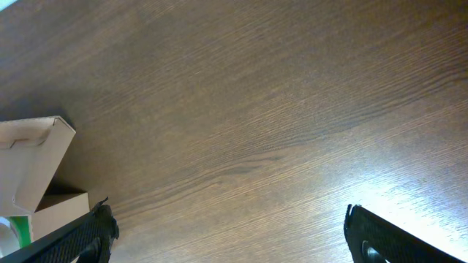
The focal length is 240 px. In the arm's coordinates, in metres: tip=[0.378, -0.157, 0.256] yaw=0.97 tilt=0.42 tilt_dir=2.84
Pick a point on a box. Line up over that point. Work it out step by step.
Box: pixel (36, 138)
Where the gripper would land: (255, 148)
Gap right in the picture ≈ -0.355 m
Gap up in the picture ≈ 0.012 m
Picture right, in the arm's axes = (cos(yaw), sin(yaw)) = (cos(0.97), sin(0.97)) = (0.565, 0.825)
Picture up, in the arm's axes = (-sin(yaw), cos(yaw)) = (-0.825, 0.565)
Move = gap right * picture right + gap up * picture up = -0.355 * (0.565, 0.825) + 0.012 * (-0.825, 0.565) = (-0.210, -0.286) m
Target = tip + move = (0.378, -0.157) + (-0.210, -0.286) = (0.168, -0.443) m
Length of the move = sqrt((-0.210)^2 + (-0.286)^2) = 0.355 m
Lined up already (within 0.02 m)? 0.355 >= 0.02, so no
